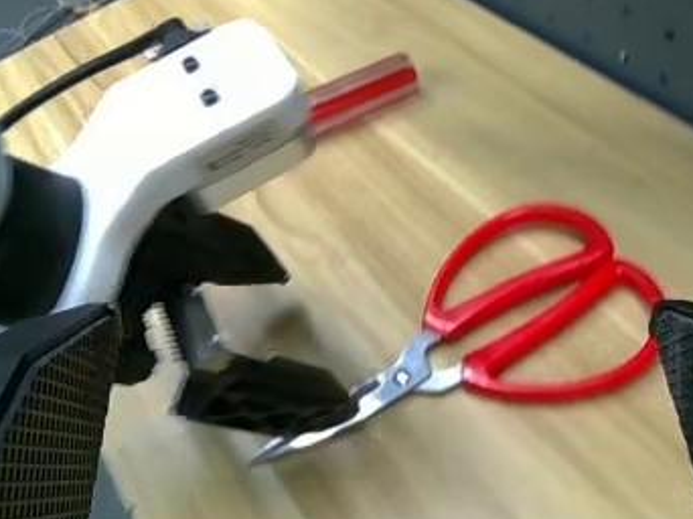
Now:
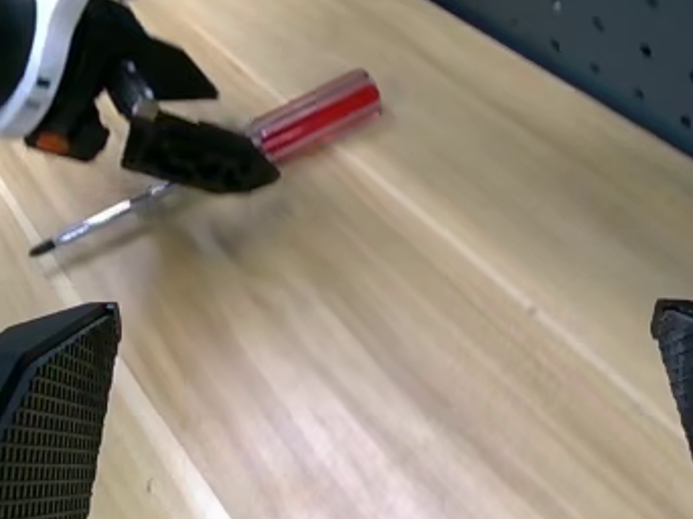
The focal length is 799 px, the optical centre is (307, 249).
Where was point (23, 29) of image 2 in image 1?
moved
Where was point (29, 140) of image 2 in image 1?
moved
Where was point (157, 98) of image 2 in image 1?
moved
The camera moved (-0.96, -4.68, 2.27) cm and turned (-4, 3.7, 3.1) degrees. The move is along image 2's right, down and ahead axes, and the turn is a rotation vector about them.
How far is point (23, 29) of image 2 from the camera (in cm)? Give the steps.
Match in image 1: it moved, so can't triangulate
Depth ≈ 29.5 cm
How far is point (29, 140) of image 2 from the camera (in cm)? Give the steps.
Match in image 1: it moved, so can't triangulate
Depth ≈ 32.5 cm
